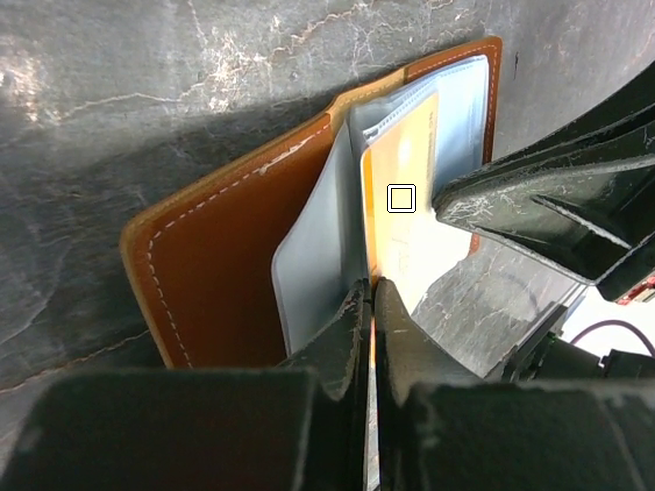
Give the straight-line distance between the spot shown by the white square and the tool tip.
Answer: 3.3 cm
